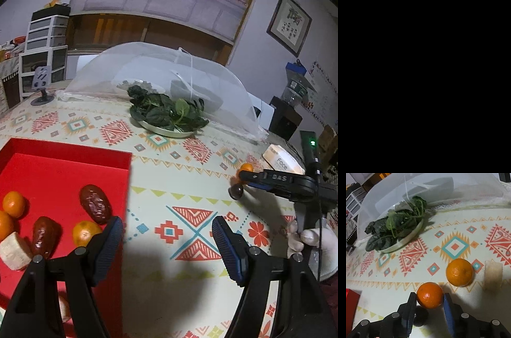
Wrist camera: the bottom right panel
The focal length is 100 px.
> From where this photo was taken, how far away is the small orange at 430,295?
11 cm from the camera.
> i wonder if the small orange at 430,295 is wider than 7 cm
No.
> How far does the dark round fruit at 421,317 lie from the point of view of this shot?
Maybe 12 cm.
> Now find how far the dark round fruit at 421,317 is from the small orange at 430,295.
Straight line: 3 cm.
